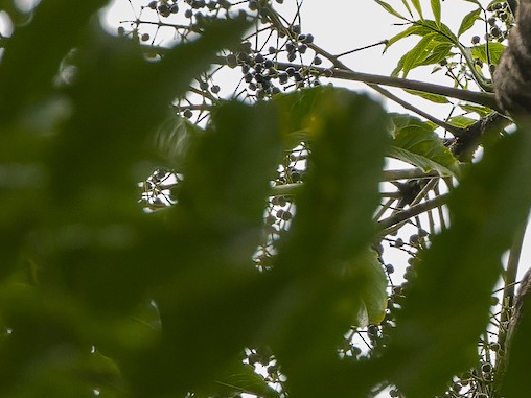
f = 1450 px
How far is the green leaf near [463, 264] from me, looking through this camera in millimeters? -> 365 mm
